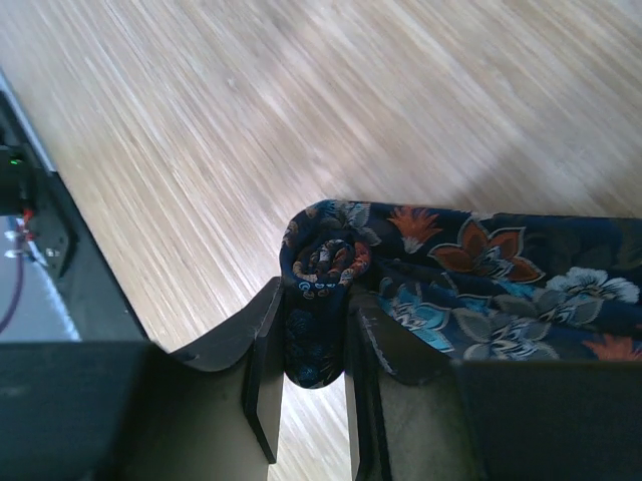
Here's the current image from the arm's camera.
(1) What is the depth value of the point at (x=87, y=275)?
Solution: 34.4 centimeters
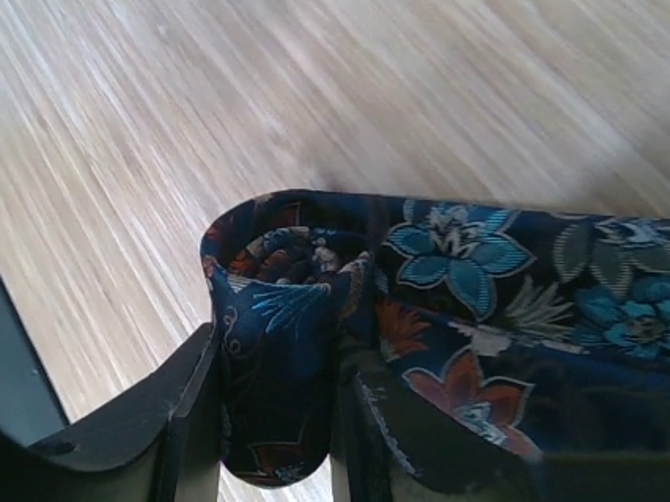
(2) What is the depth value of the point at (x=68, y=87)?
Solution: 26.2 centimeters
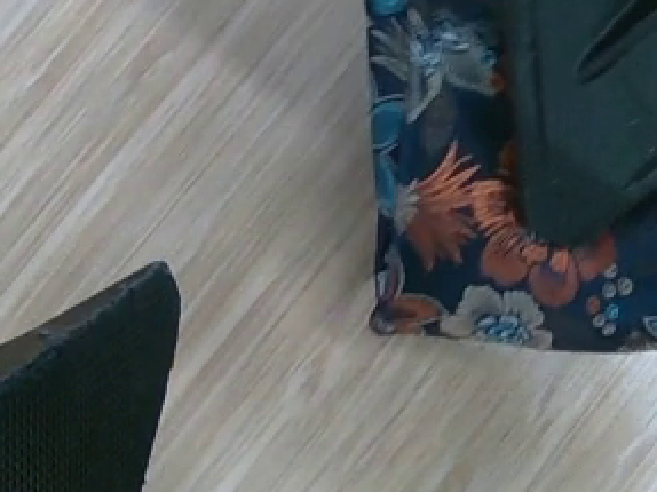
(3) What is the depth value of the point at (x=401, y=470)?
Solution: 20.6 centimeters
